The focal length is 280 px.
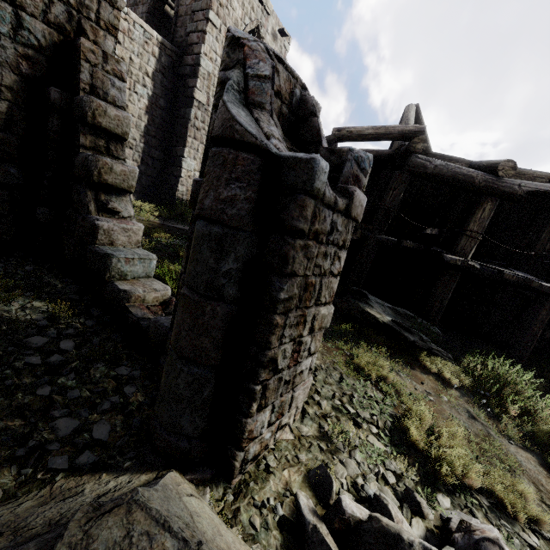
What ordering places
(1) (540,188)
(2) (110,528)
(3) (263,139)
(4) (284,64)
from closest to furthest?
(2) (110,528) → (3) (263,139) → (4) (284,64) → (1) (540,188)

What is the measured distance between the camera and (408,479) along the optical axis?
130 inches

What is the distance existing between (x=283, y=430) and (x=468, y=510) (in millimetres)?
2333

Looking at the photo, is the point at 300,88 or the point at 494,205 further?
the point at 494,205

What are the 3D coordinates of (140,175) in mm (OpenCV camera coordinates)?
(-5869, -4331, 12000)

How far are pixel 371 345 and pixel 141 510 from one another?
17.4 feet

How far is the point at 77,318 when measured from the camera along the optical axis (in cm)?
396

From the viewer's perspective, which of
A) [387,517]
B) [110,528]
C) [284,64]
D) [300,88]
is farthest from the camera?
[300,88]

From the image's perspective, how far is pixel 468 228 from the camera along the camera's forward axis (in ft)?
24.0

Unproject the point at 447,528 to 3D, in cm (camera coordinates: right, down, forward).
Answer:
(168, 247, 268)

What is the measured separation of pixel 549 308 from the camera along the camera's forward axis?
7012 mm

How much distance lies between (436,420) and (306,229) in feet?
14.2

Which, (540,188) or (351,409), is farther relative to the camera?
(540,188)

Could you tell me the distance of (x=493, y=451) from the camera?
4273 mm

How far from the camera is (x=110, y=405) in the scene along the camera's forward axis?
2.90m

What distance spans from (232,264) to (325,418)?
2734 mm

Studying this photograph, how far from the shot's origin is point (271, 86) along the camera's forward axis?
8.39 feet

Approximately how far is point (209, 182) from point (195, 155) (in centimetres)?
1175

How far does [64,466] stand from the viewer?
2.26 metres

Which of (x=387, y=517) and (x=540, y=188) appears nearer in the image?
(x=387, y=517)

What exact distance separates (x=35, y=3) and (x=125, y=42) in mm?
7093

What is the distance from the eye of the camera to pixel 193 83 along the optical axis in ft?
38.1

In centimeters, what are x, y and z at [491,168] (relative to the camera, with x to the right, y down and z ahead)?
(575, -285, 731)
